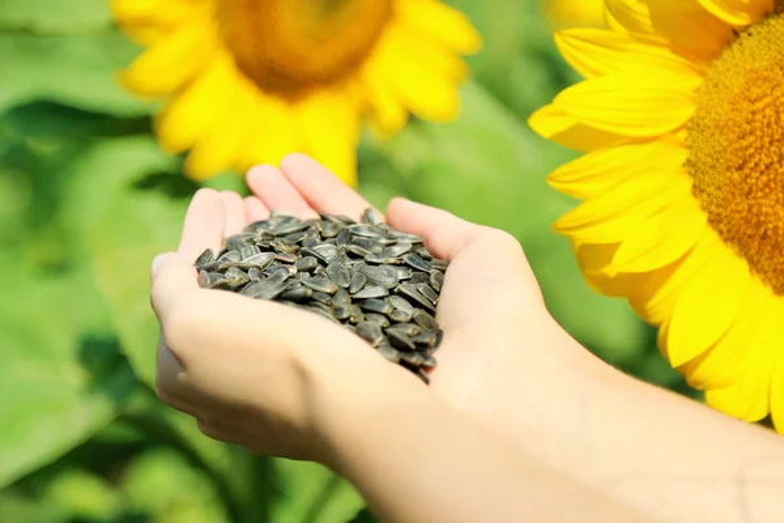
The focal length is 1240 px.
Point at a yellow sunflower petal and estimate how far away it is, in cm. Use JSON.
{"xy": [631, 102], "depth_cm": 49.2}
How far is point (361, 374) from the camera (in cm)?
42.7
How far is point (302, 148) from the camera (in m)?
0.579
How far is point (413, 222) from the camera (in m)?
0.575
